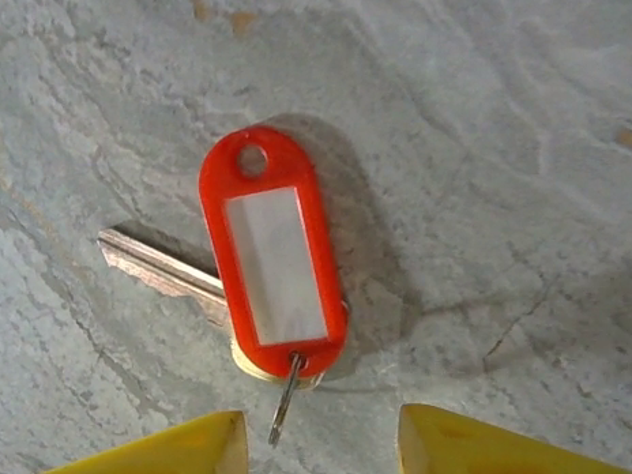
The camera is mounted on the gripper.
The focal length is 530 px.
How far apart, point to point, are point (184, 155) and the keys at (271, 255)?
Options: 4.4 cm | 7.7 cm | 1.4 cm | 2.5 cm

2.5 cm

How far apart, point to point, are point (516, 387) and point (507, 339) (cm)?

1.0 cm

How far apart, point to point, are point (337, 82) and point (60, 473)?
Options: 14.3 cm | 7.2 cm | 1.8 cm | 3.6 cm

7.2 cm

How far apart, point to point, are point (397, 312) and point (245, 117)?
Options: 9.2 cm | 1.1 cm | 2.3 cm | 4.6 cm

4.6 cm

What distance is point (245, 117) from the camera at?
Options: 9.6 cm | 14.1 cm | 20.8 cm

9.6 cm

